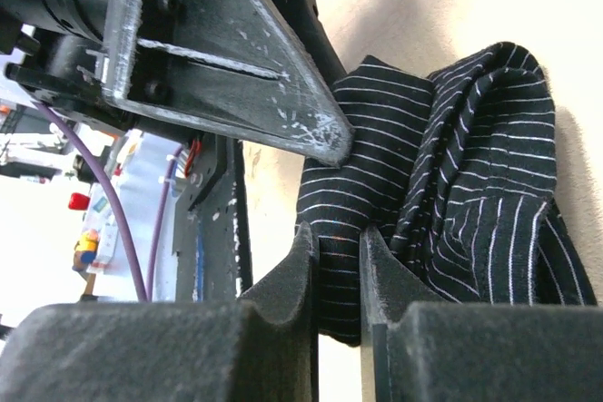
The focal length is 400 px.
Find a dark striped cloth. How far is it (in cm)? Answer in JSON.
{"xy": [445, 179], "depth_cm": 13.3}
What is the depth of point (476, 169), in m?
0.128
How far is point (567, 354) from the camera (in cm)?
3.2
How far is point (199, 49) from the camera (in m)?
0.135
